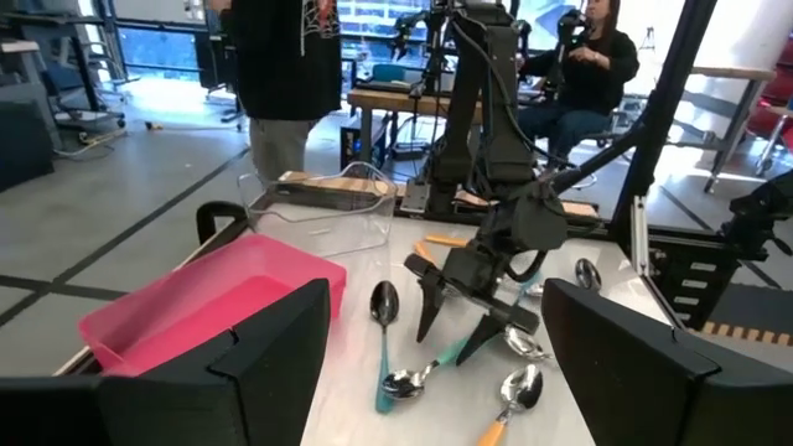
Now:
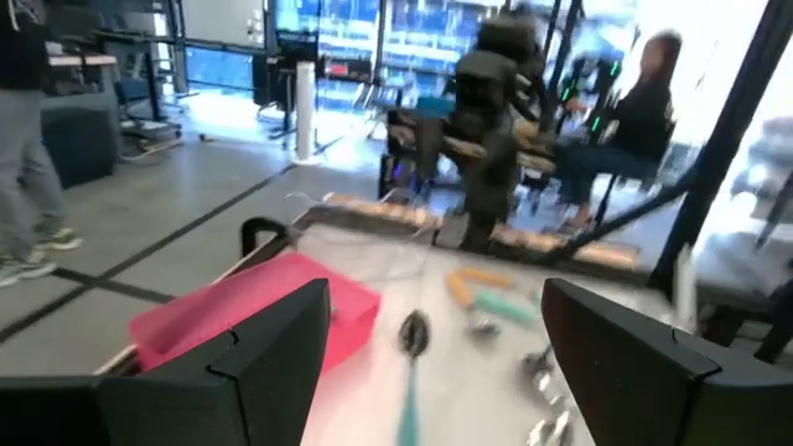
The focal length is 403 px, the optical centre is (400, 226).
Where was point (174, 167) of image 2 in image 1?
[120, 160]
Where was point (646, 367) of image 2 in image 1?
on the gripper
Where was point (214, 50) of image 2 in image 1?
[151, 29]
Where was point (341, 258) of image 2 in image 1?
[304, 235]
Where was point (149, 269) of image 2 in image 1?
[105, 268]
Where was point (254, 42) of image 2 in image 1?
[194, 19]
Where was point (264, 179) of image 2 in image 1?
[221, 164]
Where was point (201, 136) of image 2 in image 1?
[147, 125]
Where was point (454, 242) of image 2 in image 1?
[416, 211]
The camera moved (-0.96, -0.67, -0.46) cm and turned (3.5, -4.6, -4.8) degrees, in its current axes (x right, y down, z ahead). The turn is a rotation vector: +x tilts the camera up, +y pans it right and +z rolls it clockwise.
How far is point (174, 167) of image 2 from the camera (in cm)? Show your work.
In image 1: (120, 160)
Lens distortion: small
Corrected for the turn = (120, 160) rotated by (-3.5, 4.6, 4.8) degrees = (173, 167)
Parallax in x = 173 - 174 = -1 px, too small to triangulate
Estimated depth ≈ 329.1 cm
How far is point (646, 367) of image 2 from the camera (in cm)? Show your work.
In image 1: it moves with the camera, so can't triangulate
Estimated depth ≈ 6.8 cm
